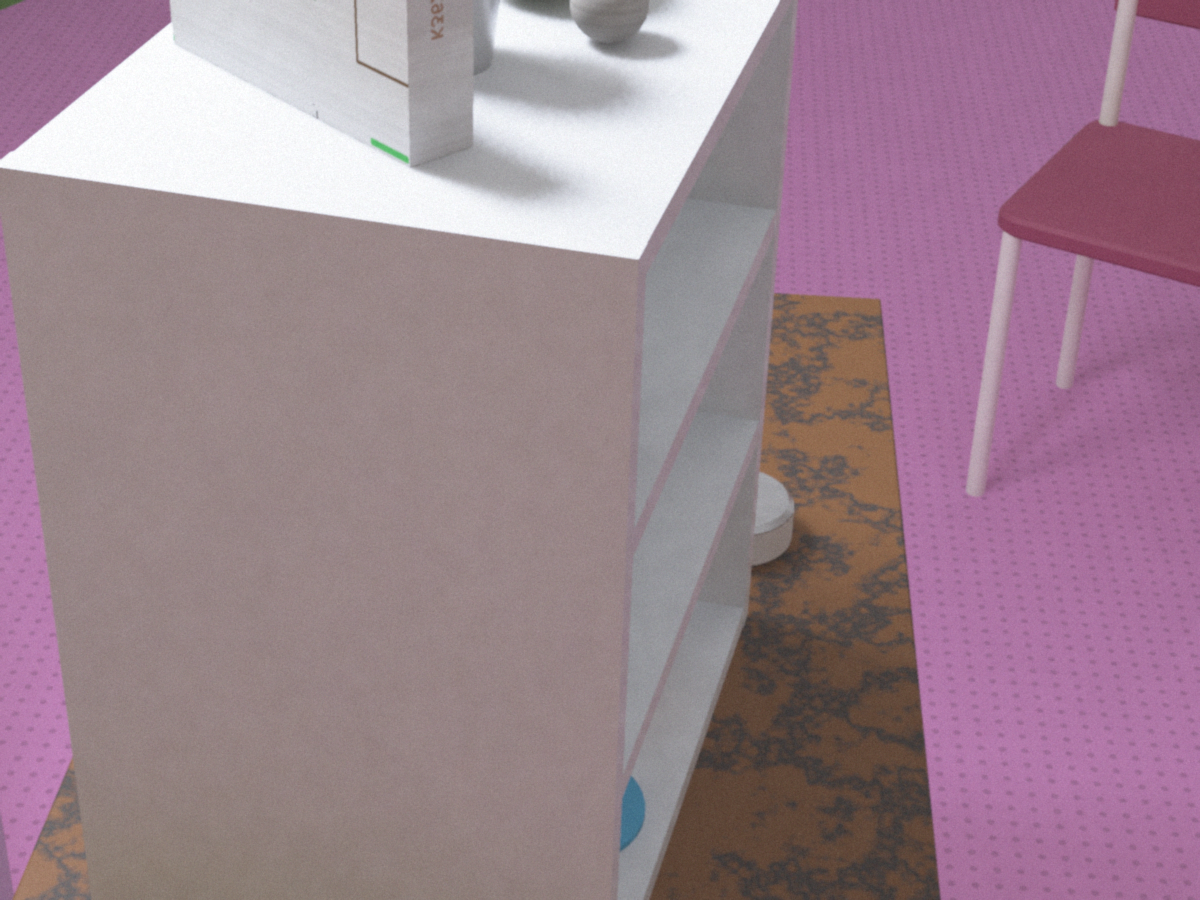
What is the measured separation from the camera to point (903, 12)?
4.899 metres

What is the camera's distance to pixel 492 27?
40.44 inches

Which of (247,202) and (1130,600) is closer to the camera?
(247,202)

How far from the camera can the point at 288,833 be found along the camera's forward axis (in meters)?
1.094

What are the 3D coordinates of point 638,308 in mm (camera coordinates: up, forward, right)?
(59, 887, 16)

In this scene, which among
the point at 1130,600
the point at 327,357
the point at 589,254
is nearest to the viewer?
the point at 589,254

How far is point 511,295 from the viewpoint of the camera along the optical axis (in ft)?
2.935

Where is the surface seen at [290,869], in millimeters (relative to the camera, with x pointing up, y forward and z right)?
(-218, 1107, -161)

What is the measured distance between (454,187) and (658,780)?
463 millimetres

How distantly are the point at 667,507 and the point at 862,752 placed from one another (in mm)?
206

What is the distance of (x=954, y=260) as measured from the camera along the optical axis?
12.582 ft

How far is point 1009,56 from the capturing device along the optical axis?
468.6cm

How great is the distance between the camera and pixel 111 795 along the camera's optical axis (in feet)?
3.652

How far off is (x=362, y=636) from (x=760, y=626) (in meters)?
0.456

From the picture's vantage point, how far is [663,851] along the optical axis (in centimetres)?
121.8

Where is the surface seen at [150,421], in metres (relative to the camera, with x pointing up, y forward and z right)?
(0.013, 0.979, -0.207)

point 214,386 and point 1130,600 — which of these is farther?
point 1130,600

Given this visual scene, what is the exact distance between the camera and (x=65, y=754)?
2.622 m

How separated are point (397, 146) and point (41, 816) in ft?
5.841

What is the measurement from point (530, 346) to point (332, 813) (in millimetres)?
306

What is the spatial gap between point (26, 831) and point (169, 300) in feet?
5.627

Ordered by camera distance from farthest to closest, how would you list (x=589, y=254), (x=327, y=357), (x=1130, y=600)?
(x=1130, y=600) → (x=327, y=357) → (x=589, y=254)

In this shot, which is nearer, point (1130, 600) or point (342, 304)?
point (342, 304)
